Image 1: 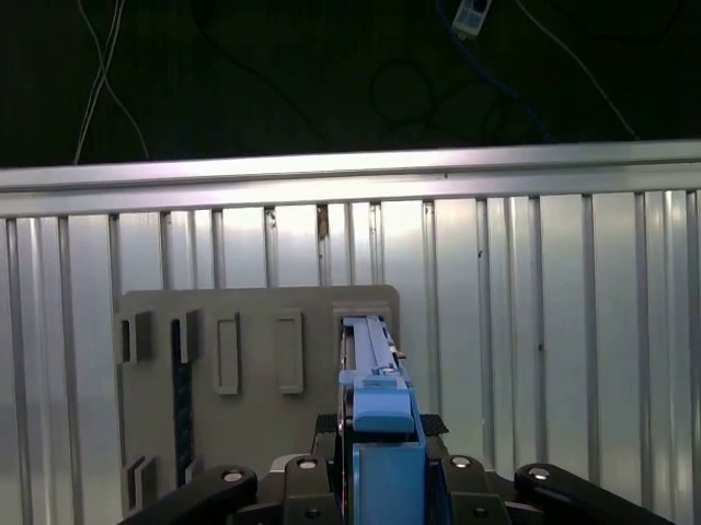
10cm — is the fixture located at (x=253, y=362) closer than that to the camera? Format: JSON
{"answer": false}
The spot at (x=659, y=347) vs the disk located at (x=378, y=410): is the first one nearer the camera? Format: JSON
{"answer": false}
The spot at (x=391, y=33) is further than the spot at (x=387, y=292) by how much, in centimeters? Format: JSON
{"answer_cm": 82.9}
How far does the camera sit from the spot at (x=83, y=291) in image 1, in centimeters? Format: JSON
{"answer_cm": 33.1}
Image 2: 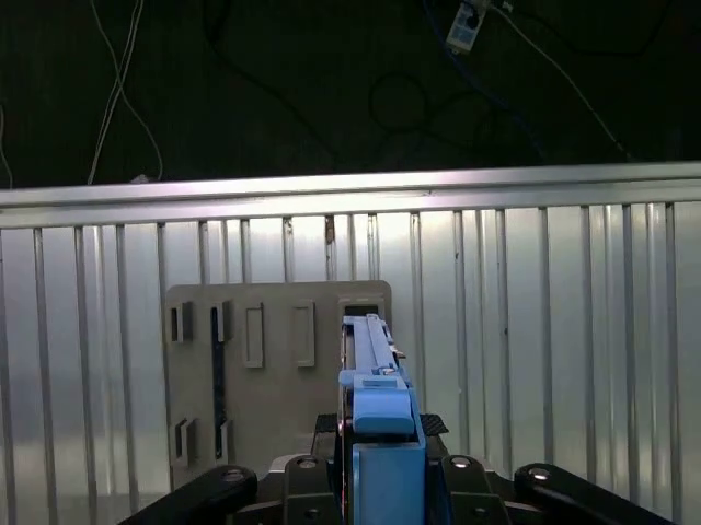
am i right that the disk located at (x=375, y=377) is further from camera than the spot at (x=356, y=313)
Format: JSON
{"answer": false}
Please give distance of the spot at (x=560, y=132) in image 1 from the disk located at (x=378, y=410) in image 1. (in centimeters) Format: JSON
{"answer_cm": 123.9}
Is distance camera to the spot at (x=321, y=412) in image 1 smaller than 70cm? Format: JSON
{"answer": true}
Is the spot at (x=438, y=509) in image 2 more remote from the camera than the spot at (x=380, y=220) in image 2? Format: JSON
{"answer": false}
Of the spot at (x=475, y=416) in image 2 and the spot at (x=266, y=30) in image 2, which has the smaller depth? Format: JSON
{"answer": "spot at (x=475, y=416) in image 2"}
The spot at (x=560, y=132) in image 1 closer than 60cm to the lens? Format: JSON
{"answer": false}
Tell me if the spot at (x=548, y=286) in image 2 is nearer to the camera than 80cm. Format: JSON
{"answer": true}
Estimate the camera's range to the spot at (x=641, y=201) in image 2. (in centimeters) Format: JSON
{"answer_cm": 40.2}
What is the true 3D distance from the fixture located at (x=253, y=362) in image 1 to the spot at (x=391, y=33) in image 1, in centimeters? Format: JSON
{"answer_cm": 109.8}
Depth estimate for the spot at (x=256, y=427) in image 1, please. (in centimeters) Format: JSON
{"answer_cm": 32.2}
